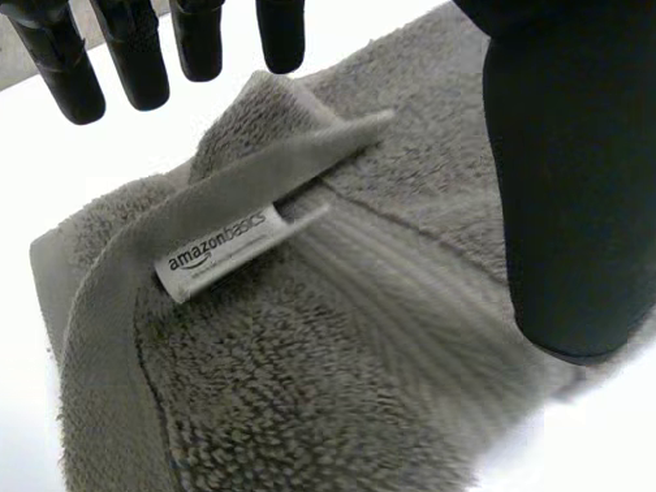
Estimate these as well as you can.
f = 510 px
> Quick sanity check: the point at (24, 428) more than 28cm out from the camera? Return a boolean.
False
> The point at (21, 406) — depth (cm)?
23.1cm
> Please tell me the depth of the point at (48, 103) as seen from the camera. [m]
0.444m
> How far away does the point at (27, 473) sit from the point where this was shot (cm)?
21.0cm
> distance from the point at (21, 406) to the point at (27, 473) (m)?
0.034m
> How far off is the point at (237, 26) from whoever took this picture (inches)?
19.4in
